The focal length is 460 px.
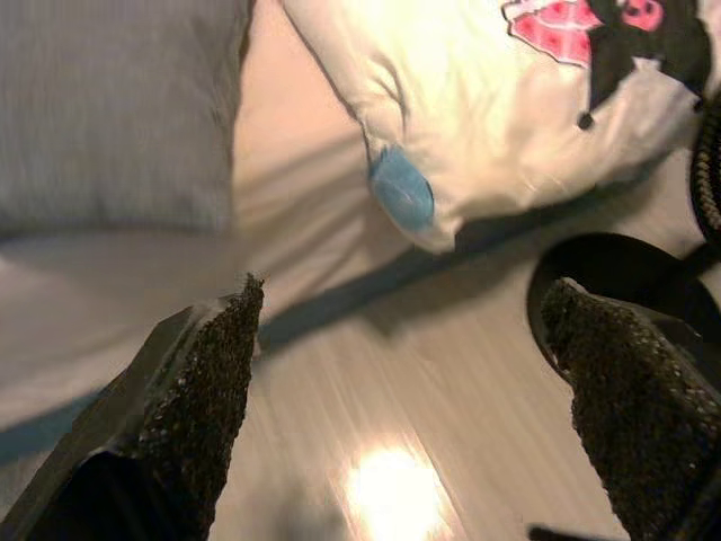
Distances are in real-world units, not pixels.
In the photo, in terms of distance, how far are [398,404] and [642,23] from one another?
58.7 cm

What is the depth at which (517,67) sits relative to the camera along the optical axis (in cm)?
42.0

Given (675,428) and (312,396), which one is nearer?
(675,428)

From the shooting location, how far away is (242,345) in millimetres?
95

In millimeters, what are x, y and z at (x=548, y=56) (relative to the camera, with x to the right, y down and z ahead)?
(176, -196, 428)

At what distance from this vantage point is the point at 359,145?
1.411 feet

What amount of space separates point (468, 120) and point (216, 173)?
234mm

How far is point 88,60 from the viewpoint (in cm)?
29.0

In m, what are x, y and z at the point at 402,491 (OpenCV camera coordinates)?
(0.059, 0.336, 0.668)

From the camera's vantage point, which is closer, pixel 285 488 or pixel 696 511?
pixel 696 511

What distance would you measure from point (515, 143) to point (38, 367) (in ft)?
1.700

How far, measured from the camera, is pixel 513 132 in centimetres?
42.1

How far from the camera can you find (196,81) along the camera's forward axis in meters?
0.298

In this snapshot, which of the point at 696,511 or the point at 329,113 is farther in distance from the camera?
the point at 329,113

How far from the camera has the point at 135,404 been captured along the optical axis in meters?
0.062

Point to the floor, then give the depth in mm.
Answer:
(372, 407), 727 mm

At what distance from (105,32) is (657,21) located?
50.5cm

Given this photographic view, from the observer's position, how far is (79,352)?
464 millimetres
